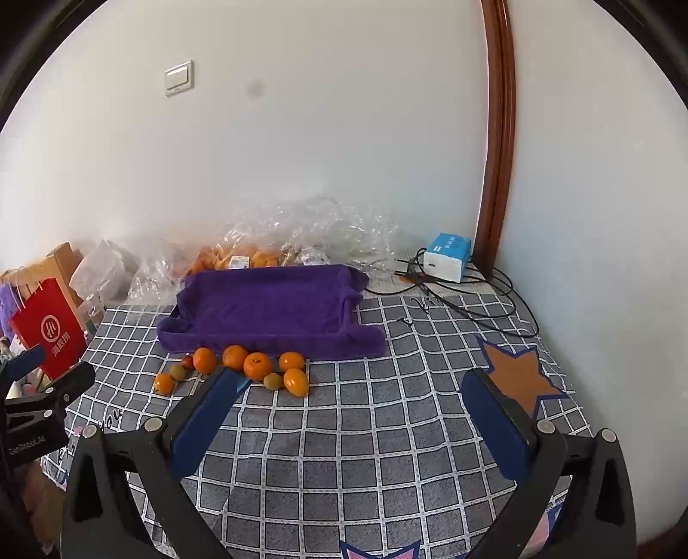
### what is the distance from camera to the point at (297,304) minus the distance to the point at (298,512)
I need it in cm.
28.2 centimetres.

### What is the distance between the camera and the point at (327,277)? I need it in cm.
53.2 centimetres.

### I want the one farther from the camera, the point at (148,415) or the point at (222,82).
The point at (222,82).

### Where along the depth axis is the point at (255,77), counting from the camera? I need it in cm.
43.2 centimetres.

### I want to know how far the point at (172,284) is from the camera. I need it in cm.
50.0 centimetres.

